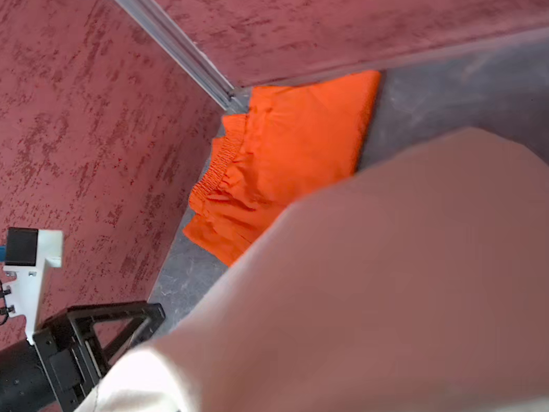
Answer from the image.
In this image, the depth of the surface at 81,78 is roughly 0.577 meters.
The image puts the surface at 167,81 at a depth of 0.712 meters.
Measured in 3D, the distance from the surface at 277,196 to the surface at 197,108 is 0.334 meters.
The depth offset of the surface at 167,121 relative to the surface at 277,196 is 0.157 meters.
